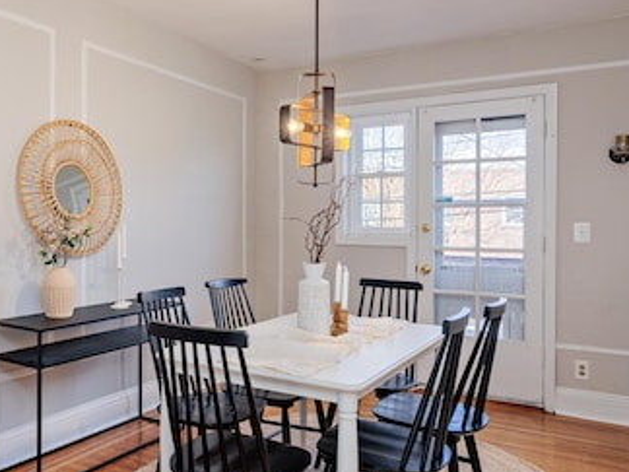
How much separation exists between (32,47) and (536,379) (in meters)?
3.80

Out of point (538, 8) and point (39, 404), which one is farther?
point (538, 8)

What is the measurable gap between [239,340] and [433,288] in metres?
3.25

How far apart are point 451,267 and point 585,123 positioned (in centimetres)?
122

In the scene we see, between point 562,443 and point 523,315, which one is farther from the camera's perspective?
point 523,315

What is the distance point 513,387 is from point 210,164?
2644 mm

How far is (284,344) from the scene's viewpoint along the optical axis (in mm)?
2649

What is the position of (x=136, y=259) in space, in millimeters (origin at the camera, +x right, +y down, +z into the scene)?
(-1120, 145, 3978)

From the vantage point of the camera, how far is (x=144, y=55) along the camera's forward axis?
409 cm

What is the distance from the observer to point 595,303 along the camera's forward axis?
4.57 metres

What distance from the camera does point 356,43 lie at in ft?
15.9

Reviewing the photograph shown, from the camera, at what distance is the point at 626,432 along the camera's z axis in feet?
14.0

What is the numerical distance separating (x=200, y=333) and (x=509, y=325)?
10.9 ft

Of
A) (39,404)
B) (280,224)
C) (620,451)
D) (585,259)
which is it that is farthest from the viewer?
(280,224)

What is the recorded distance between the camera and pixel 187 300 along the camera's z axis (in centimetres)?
449

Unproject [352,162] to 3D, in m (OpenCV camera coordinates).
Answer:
(0.26, -0.56, 5.21)

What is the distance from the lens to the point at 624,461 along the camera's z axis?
3701 millimetres

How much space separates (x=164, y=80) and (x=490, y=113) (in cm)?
223

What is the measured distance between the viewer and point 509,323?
189 inches

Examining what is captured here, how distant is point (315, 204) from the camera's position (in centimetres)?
533

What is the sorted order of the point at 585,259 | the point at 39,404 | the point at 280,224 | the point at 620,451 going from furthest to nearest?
the point at 280,224, the point at 585,259, the point at 620,451, the point at 39,404

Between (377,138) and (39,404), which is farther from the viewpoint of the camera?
(377,138)

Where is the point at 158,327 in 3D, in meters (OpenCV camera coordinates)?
(-0.50, 0.29, 2.03)
